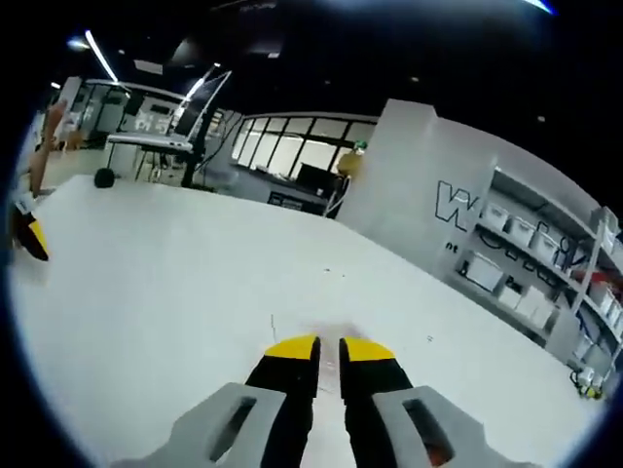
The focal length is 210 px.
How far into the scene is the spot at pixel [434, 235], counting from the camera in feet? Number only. 7.5
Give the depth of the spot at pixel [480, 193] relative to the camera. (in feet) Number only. 6.4
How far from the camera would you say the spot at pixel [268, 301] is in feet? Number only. 0.8
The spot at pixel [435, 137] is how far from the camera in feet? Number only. 7.3
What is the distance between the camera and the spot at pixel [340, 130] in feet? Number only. 12.3
